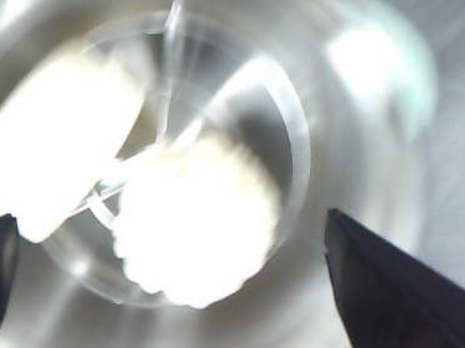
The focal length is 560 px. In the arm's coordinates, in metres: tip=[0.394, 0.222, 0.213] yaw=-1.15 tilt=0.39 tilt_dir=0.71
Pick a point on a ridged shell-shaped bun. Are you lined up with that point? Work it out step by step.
Ridged shell-shaped bun: at (196, 219)
Spot straight below the gripper: (193, 188)
Offset right in the picture ≈ 0.001 m
Offset up in the picture ≈ -0.009 m
Picture right, in the arm's axes = (cos(yaw), sin(yaw)) = (cos(-1.15), sin(-1.15)) = (0.408, -0.913)
Picture up, in the arm's axes = (-sin(yaw), cos(yaw)) = (0.913, 0.408)
Move = offset right × picture right + offset up × picture up = 0.001 × (0.408, -0.913) + (-0.009) × (0.913, 0.408) = (-0.008, -0.005) m
New position = tip + move = (0.394, 0.222) + (-0.008, -0.005) = (0.386, 0.217) m
Distance to move = √((-0.008)² + (-0.005)²) = 0.009 m
Lined up (within 0.02 m)? 0.009 < 0.02, so yes
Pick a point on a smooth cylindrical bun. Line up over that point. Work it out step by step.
Smooth cylindrical bun: at (56, 138)
Spot straight below the gripper: (193, 188)
Offset right in the picture ≈ -0.042 m
Offset up in the picture ≈ 0.017 m
Picture right, in the arm's axes = (cos(yaw), sin(yaw)) = (cos(-1.15), sin(-1.15)) = (0.408, -0.913)
Picture up, in the arm's axes = (-sin(yaw), cos(yaw)) = (0.913, 0.408)
Move = offset right × picture right + offset up × picture up = -0.042 × (0.408, -0.913) + 0.017 × (0.913, 0.408) = (-0.002, 0.045) m
New position = tip + move = (0.394, 0.222) + (-0.002, 0.045) = (0.392, 0.267) m
Distance to move = √((-0.002)² + 0.045²) = 0.045 m
Already lined up (within 0.02 m)? 0.045 ≥ 0.02, so no
